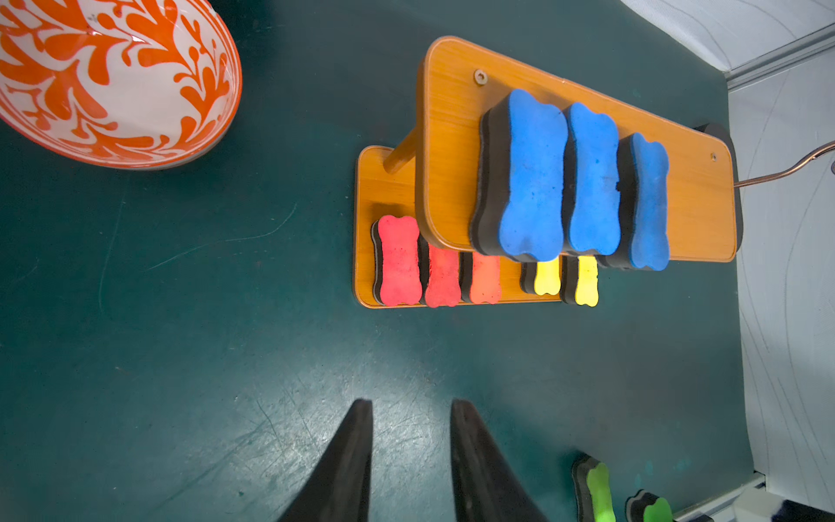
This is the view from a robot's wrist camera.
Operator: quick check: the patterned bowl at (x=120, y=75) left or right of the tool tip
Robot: left
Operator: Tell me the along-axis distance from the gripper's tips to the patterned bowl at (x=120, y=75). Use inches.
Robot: 6.0 in
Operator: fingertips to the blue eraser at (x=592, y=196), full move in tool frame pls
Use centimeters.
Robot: 8.8 cm to the right / 4.6 cm up / 7.7 cm forward
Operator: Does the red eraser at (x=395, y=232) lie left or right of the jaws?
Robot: left
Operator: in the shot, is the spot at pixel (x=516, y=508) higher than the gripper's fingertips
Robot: nope
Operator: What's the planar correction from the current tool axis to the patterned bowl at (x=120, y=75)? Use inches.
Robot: 7.3 in to the left / 3.9 in up
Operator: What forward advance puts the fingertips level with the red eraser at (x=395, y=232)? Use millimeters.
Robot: 163 mm
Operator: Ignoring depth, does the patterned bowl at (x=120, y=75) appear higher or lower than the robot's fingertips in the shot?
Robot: higher
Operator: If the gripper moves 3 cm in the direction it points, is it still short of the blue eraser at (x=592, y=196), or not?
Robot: yep
